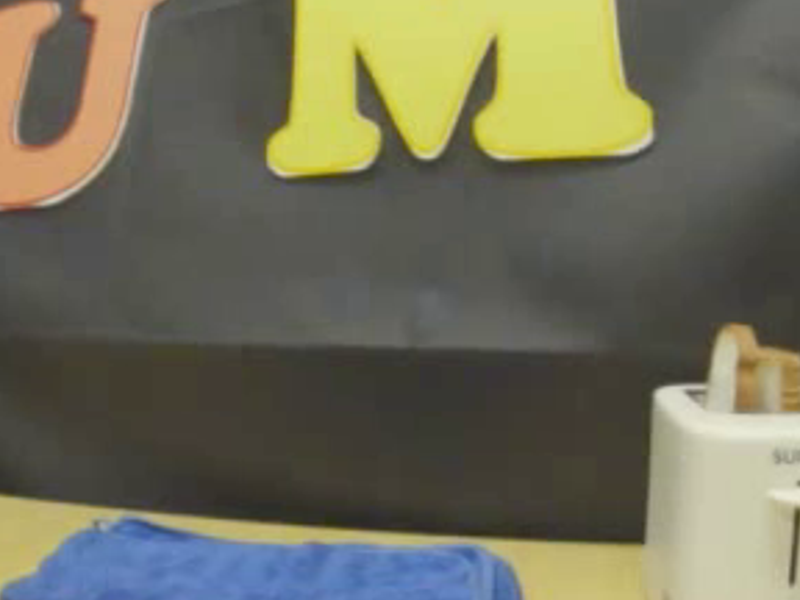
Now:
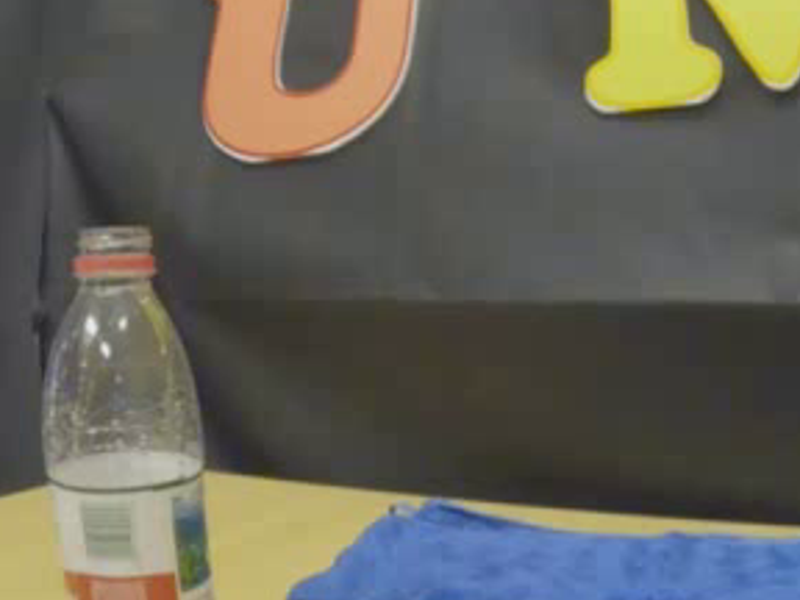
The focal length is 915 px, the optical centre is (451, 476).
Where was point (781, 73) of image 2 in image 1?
[429, 144]
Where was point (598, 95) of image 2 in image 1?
[276, 161]
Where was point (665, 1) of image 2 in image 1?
[338, 76]
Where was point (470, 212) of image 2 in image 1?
[166, 263]
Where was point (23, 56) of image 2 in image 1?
out of view
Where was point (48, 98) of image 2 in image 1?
out of view
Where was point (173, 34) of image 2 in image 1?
out of view
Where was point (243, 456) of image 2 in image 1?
out of view
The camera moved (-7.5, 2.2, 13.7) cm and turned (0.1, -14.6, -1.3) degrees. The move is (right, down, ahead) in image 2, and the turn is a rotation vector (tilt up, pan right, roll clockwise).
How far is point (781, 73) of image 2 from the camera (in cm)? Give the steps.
Match in image 1: (429, 144)
Lens distortion: too large to triangulate
Estimated depth: about 62.6 cm
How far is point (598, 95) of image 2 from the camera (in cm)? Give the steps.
Match in image 1: (276, 161)
Lens distortion: too large to triangulate
Estimated depth: about 73.0 cm
